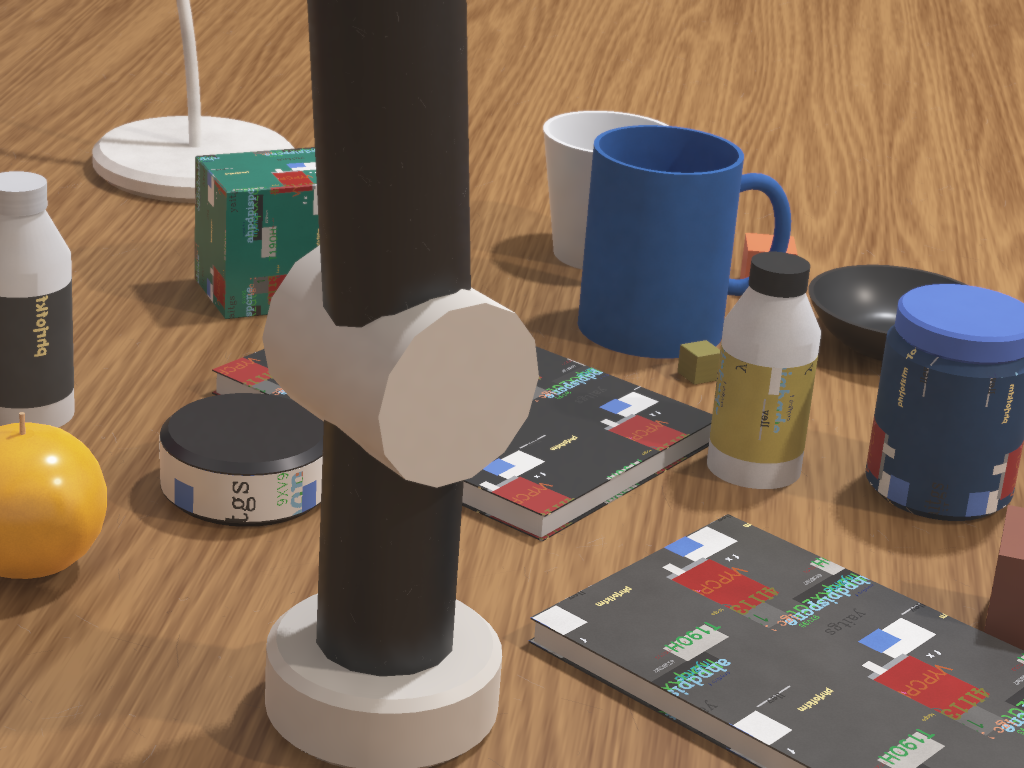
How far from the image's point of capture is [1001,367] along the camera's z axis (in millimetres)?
1035

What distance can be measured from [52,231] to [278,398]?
14.2 cm

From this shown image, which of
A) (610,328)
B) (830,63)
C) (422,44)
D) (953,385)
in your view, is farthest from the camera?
(830,63)

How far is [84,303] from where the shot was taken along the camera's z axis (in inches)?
49.03

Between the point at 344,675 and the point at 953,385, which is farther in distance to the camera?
the point at 953,385

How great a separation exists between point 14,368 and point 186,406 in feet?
0.31

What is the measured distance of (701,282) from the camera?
47.93 inches

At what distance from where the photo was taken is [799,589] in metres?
0.97

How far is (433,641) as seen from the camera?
846mm

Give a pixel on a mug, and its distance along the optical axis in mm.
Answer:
[665, 238], 1199 mm

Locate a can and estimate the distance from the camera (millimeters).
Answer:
(242, 459), 1004 millimeters

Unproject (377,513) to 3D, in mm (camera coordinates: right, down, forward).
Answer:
(-52, 50, 812)

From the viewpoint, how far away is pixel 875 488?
1084 millimetres

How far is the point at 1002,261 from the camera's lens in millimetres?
1415

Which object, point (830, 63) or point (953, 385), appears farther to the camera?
point (830, 63)

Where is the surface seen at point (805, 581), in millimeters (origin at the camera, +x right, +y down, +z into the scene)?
(137, 92, 979)

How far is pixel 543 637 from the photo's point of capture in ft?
3.06

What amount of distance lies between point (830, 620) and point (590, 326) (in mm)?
342

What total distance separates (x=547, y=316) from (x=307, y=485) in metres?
0.30
